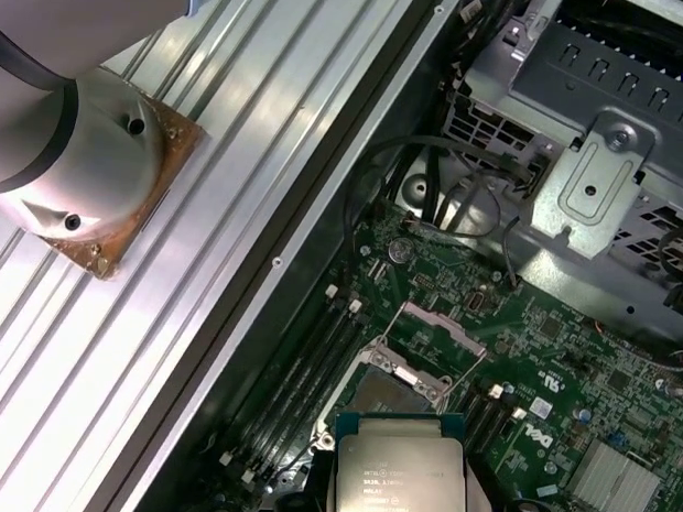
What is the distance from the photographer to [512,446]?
30.9 cm

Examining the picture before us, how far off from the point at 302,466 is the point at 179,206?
0.24m

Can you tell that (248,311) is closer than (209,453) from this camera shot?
Yes

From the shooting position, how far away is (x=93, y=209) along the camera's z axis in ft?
1.13

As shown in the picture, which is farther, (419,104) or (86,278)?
(86,278)

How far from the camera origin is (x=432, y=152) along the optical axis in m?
0.36

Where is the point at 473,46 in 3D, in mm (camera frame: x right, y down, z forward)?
(79, -126, 263)

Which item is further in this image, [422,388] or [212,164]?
[212,164]

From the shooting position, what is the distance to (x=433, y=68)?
0.915 ft

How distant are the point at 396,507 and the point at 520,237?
9.99 inches

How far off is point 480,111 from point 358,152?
12.2cm

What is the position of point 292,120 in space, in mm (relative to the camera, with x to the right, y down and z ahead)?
(-43, -120, 389)

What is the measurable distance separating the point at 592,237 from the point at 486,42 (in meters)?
0.13

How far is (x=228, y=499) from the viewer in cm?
31.9

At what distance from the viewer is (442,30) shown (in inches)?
8.32

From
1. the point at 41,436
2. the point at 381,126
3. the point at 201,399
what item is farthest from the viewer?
the point at 41,436

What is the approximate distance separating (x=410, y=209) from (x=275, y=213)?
7.31 inches

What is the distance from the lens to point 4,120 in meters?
0.24

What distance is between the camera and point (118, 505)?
18.2cm

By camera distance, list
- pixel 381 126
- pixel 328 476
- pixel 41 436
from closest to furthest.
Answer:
pixel 328 476 < pixel 381 126 < pixel 41 436

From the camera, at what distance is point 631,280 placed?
1.092ft

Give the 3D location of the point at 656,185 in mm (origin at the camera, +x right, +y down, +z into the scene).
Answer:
(181, -41, 251)

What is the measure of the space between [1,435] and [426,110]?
445mm
